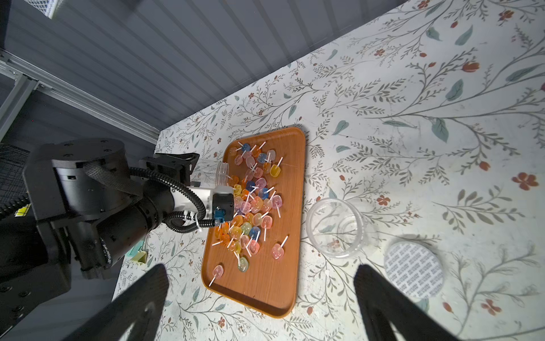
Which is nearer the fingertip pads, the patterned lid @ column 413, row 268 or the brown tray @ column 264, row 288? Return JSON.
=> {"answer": "patterned lid"}
